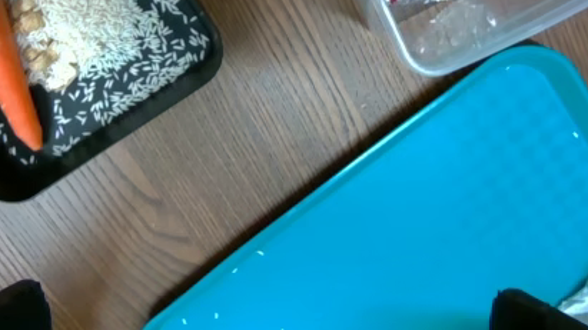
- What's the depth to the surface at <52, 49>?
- 29 cm
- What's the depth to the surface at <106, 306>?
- 38 cm
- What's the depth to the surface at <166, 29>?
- 30 cm
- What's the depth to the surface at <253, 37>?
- 32 cm
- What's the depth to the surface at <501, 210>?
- 39 cm
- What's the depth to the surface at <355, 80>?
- 34 cm
